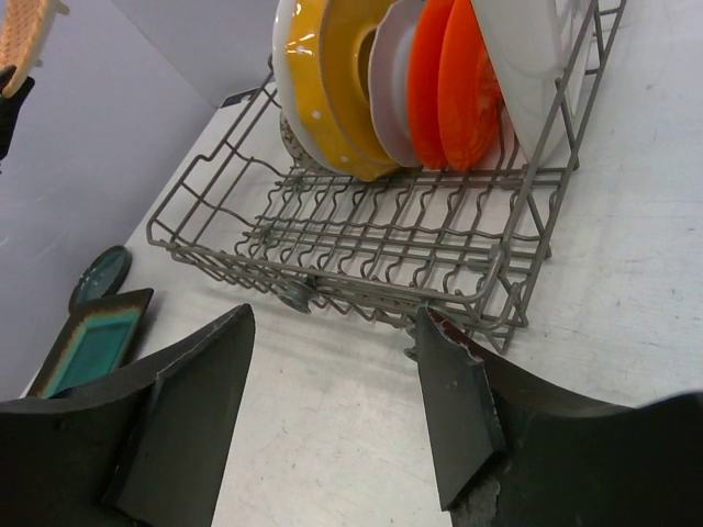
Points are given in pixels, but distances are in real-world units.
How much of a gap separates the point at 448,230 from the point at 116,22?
788 mm

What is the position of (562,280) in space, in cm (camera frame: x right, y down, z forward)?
(15.1, 0.8, 30.6)

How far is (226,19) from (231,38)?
0.124 feet

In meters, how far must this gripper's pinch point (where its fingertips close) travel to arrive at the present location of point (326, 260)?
0.292

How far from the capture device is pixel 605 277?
0.957ft

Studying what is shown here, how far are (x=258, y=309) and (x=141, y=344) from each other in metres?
0.206

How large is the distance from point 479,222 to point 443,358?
285 millimetres

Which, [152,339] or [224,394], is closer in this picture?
[224,394]

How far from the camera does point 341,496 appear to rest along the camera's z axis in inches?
12.13

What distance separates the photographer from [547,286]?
311 mm

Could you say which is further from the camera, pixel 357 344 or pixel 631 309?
pixel 357 344

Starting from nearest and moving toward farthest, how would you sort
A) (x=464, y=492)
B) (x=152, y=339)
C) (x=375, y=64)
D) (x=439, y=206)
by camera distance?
(x=464, y=492)
(x=375, y=64)
(x=439, y=206)
(x=152, y=339)

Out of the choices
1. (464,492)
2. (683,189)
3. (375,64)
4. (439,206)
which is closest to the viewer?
(464,492)

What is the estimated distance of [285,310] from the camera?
44.8cm

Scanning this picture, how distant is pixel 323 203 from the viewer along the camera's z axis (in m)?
0.507

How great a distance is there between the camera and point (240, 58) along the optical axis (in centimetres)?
79.5

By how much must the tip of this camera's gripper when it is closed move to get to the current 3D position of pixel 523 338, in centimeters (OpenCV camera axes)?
(12.6, 3.1, 15.0)

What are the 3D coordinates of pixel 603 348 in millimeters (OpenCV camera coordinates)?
(159, 50, 268)

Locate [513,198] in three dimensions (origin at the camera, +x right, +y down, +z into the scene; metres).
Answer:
(0.134, -0.059, 0.354)

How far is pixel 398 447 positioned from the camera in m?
0.306

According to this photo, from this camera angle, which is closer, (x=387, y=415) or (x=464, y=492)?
(x=464, y=492)

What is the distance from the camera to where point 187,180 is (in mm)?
783

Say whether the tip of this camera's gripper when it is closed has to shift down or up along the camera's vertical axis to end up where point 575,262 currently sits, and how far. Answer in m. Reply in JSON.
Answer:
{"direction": "up", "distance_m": 0.022}

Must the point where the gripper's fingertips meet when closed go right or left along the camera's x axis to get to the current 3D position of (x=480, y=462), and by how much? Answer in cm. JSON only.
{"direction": "right", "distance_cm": 3.0}

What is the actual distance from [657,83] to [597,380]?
0.262 metres

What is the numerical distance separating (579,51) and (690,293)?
0.594 feet

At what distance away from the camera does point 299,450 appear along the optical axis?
0.348 meters
